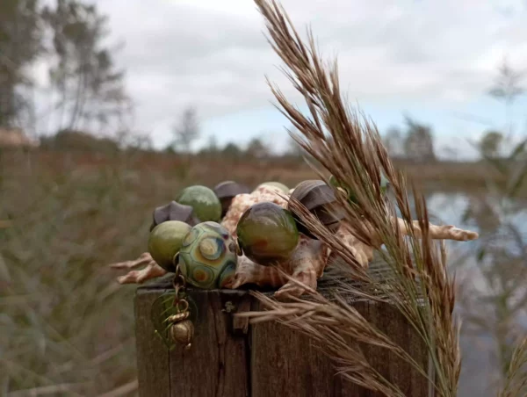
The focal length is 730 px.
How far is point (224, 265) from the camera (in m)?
0.197
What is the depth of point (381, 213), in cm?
17.1
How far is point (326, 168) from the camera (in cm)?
17.3
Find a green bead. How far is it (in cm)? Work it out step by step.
Position in the image: (208, 256)
Opposite edges: (207, 288), (208, 221)
Size in the image = √((208 - 207)² + (288 - 221)²) = 67 px
Real size ≈ 1.8 cm
Depth = focal length × real size / size in the image = 730 × 1.8 / 67 = 19.6 cm
